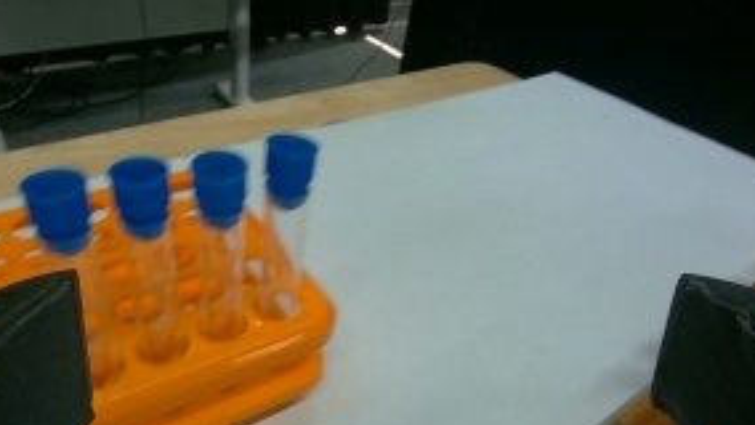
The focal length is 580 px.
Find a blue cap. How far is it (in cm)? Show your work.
Pixel: (216, 166)
Edge pixels: (219, 152), (219, 227)
Size in the image = 227 - 152 = 75 px
Physical size ≈ 2.1 cm
Depth = focal length × physical size / size in the image = 580 × 2.1 / 75 = 16.2 cm
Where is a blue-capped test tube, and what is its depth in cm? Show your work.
Pixel: (139, 173)
Edge pixels: (128, 263), (173, 256)
Size in the image = √((173 - 128)² + (263 - 256)²) = 46 px
Physical size ≈ 1.3 cm
Depth = focal length × physical size / size in the image = 580 × 1.3 / 46 = 16.4 cm
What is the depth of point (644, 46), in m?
1.017
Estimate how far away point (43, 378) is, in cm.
7.4
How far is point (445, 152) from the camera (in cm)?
42.9
